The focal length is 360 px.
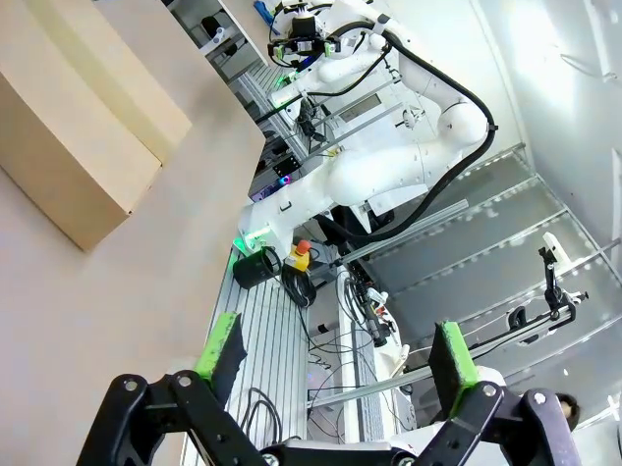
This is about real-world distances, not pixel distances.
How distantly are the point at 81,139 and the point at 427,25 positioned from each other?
3.171 meters

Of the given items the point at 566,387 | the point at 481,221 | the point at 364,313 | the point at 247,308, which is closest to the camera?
the point at 247,308

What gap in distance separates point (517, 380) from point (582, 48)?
2619 mm

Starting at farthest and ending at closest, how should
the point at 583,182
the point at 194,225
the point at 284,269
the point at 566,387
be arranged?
the point at 583,182
the point at 566,387
the point at 284,269
the point at 194,225

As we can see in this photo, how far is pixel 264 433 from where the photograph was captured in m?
0.702

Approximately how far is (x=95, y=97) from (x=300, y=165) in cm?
172.2

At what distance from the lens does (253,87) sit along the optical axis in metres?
1.715

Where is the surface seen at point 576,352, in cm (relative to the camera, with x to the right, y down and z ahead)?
(219.6, 98.3, 224.3)

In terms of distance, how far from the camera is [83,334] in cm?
33.3

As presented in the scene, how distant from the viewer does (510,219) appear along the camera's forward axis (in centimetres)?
314.6

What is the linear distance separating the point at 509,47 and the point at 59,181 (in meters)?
3.549

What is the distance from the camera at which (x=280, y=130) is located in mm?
1878

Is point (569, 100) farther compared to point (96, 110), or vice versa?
point (569, 100)

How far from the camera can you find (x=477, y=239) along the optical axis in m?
3.206

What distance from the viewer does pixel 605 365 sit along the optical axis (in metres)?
2.036

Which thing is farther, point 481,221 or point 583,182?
point 481,221

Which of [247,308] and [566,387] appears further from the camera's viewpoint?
[566,387]

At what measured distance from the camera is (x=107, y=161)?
340 mm

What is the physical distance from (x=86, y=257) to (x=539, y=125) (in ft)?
12.181

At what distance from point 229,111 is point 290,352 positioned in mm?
694

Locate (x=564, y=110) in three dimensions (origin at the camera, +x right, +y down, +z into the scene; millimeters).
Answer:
(2164, -1059, 2370)

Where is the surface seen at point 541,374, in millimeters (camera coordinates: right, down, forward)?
(1882, 1146, 2309)

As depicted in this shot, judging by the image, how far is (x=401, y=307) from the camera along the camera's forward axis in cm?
321.9
